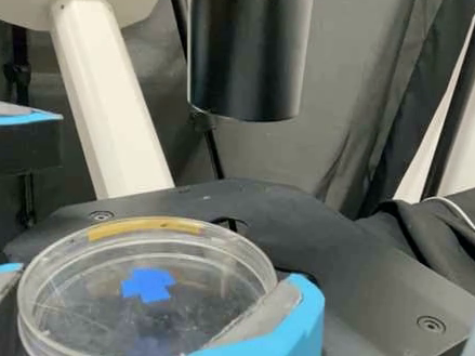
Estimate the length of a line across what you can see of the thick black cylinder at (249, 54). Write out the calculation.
Physical size ≈ 4.7 cm
Endpoints: (184, 54), (305, 54)
Size in the image = 305 - 184 = 121 px
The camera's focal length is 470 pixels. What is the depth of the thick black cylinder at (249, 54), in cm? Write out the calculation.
Distance from the camera = focal length · physical size / size in the image = 470 · 4.7 / 121 = 18.3 cm
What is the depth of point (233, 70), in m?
0.174
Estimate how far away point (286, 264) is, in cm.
24.5
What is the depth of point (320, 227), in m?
0.282
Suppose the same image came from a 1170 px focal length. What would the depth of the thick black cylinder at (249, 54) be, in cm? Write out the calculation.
Distance from the camera = focal length · physical size / size in the image = 1170 · 4.7 / 121 = 45.4 cm
